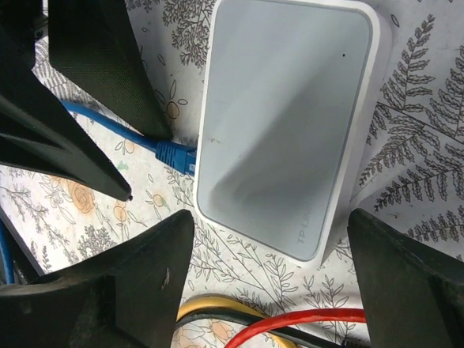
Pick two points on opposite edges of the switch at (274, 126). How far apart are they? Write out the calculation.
Real span ≈ 7.1 cm
Endpoints: (201, 118), (365, 138)
Span in the image = √((365 - 201)² + (138 - 118)²) = 165 px
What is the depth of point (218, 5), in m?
0.136
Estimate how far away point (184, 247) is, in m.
0.133
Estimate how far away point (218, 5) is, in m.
0.136
